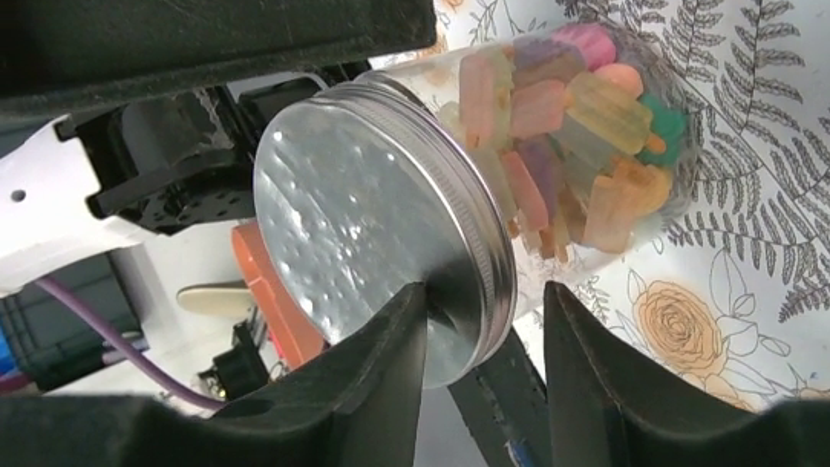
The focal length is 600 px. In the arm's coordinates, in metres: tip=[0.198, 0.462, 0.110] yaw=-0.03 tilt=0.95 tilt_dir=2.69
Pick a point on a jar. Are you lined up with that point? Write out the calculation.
Jar: pixel (484, 173)
Where the gripper would land if lowered straight down: (550, 265)
Gap right in the image ≈ -0.010 m
Gap up in the image ≈ 0.028 m
Image right, in the arm's axes = (cos(yaw), sin(yaw)) = (cos(-0.03), sin(-0.03)) = (1.000, -0.030)
Image up, in the arm's axes = (-sin(yaw), cos(yaw)) = (0.030, 1.000)
Move = gap right × image right + gap up × image up = -0.010 × (1.000, -0.030) + 0.028 × (0.030, 1.000) = (-0.009, 0.028) m
Goal = tip + move = (0.198, 0.462) + (-0.009, 0.028) = (0.189, 0.490) m
Distance to move = √((-0.009)² + 0.028²) = 0.029 m
Lined up (within 0.02 m)? 0.029 ≥ 0.02, so no
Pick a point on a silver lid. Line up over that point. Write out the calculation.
Silver lid: pixel (372, 204)
Where the gripper would land if lowered straight down: (550, 265)
Gap right in the image ≈ -0.027 m
Gap up in the image ≈ 0.019 m
Image right, in the arm's axes = (cos(yaw), sin(yaw)) = (cos(-0.03), sin(-0.03)) = (1.000, -0.030)
Image up, in the arm's axes = (-sin(yaw), cos(yaw)) = (0.030, 1.000)
Move = gap right × image right + gap up × image up = -0.027 × (1.000, -0.030) + 0.019 × (0.030, 1.000) = (-0.026, 0.020) m
Goal = tip + move = (0.198, 0.462) + (-0.026, 0.020) = (0.172, 0.482) m
Distance to move = √((-0.026)² + 0.020²) = 0.033 m
Lined up before the move (within 0.02 m)? 0.033 ≥ 0.02, so no
